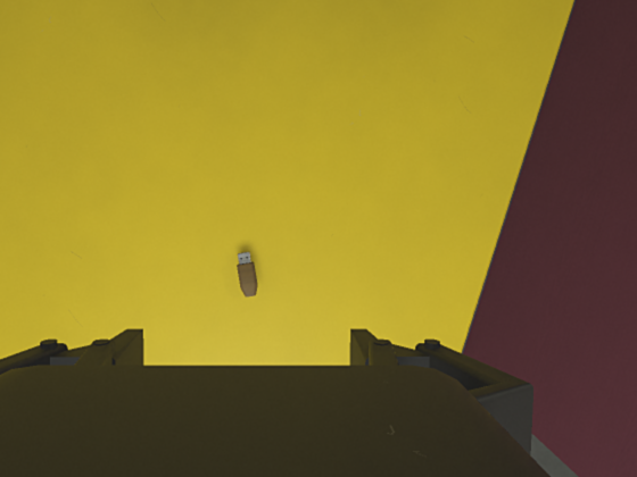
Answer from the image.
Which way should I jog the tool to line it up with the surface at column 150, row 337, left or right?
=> left
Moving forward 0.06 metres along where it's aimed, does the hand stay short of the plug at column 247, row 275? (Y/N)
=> Y
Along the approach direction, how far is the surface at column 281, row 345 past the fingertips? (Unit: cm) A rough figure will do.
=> 14 centimetres
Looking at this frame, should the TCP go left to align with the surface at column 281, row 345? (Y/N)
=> N
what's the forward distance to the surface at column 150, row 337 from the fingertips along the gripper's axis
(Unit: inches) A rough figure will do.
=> 6 inches
